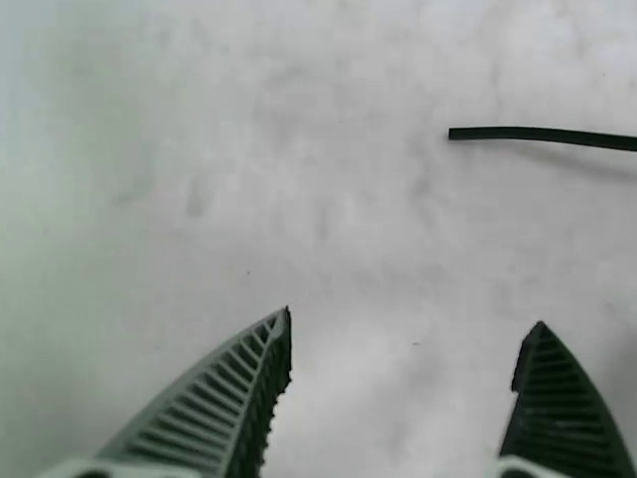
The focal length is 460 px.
depth of the point at <570, 102> (inches): 6
camera depth of the point at <117, 320> (inches): 7
measured distance the point at <619, 380> to the point at <341, 108> (inches): 5
